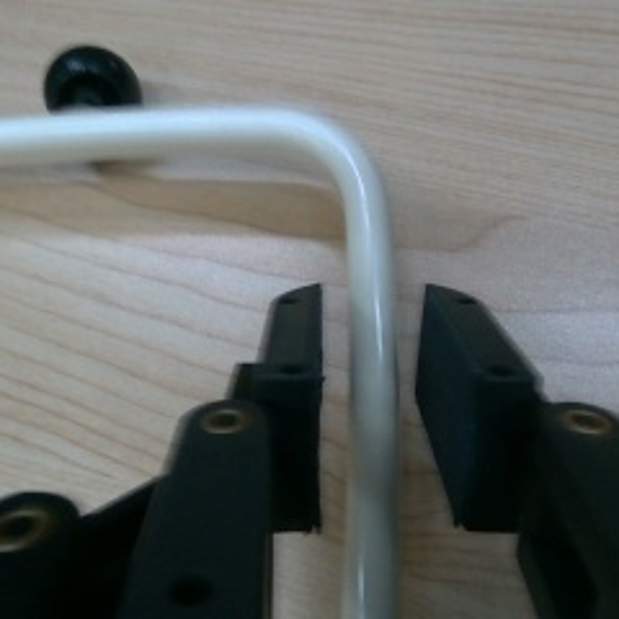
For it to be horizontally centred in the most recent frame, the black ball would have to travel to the right.
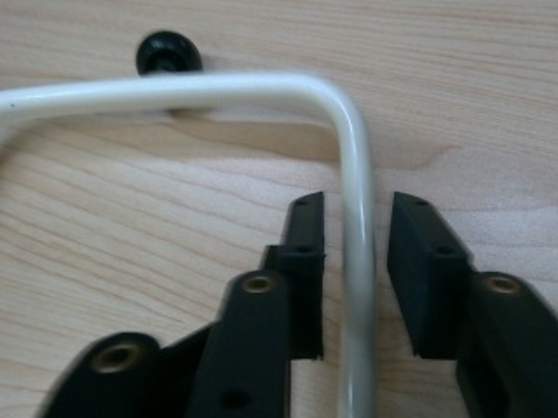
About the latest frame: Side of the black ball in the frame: left.
